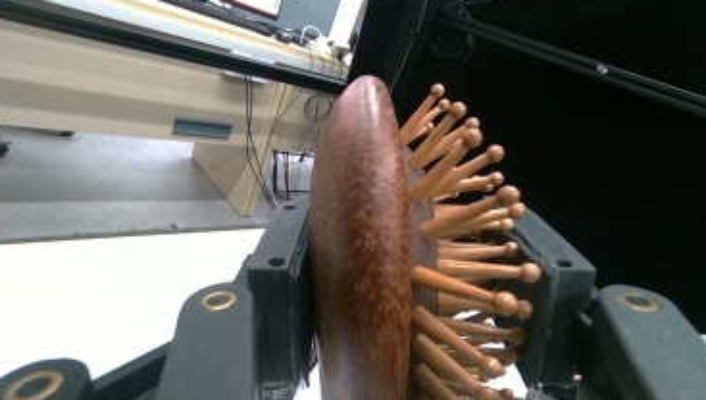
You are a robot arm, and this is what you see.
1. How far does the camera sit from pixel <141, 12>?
I'd estimate 116.6 cm.
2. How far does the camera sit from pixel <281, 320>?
I'd estimate 8.0 cm.
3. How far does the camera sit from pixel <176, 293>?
I'd estimate 39.9 cm.
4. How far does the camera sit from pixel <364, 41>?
I'd estimate 138.7 cm.
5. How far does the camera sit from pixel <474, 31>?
I'd estimate 132.9 cm.
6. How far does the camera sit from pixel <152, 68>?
I'd estimate 128.8 cm.
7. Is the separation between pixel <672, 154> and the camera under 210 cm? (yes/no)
Yes
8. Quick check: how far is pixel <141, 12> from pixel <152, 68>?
It's about 17.1 cm.
